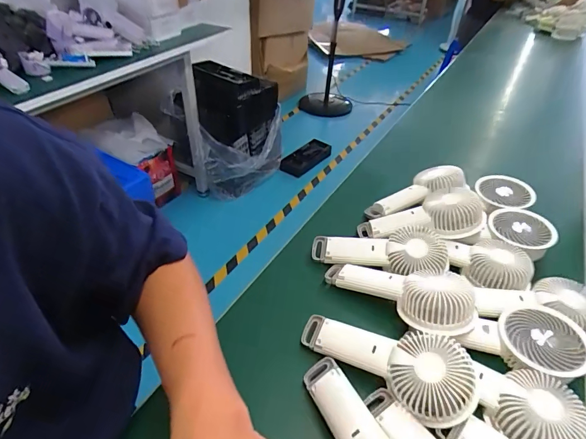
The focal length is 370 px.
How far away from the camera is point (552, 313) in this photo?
0.44 m

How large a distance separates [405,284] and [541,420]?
17.9 cm

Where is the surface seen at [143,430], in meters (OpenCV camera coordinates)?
(-0.149, 0.210, 0.371)

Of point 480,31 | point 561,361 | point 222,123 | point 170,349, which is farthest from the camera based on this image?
point 480,31

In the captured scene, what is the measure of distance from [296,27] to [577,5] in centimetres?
146.6

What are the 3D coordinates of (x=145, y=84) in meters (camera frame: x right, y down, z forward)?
(-0.589, -0.537, 1.490)

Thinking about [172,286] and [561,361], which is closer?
[172,286]

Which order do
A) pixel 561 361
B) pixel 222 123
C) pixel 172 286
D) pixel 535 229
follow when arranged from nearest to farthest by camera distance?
pixel 172 286 → pixel 561 361 → pixel 535 229 → pixel 222 123

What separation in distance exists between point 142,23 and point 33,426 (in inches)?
45.08

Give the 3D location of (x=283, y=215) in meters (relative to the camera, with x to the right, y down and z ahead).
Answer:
(-0.045, -0.020, 1.753)

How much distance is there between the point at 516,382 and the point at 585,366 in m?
0.07

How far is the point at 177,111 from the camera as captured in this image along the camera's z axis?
1.50 meters

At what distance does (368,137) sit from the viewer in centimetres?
222.5

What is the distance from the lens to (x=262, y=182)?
184.9 centimetres

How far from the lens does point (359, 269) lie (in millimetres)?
501

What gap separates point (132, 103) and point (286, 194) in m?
0.82

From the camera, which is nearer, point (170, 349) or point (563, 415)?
point (170, 349)

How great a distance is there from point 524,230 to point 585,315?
0.16m

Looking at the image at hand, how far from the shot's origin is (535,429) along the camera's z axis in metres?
0.35

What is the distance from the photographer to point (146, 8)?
3.606 ft

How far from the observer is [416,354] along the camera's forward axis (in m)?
0.38

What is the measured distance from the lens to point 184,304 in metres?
0.34

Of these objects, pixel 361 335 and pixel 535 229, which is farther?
pixel 535 229
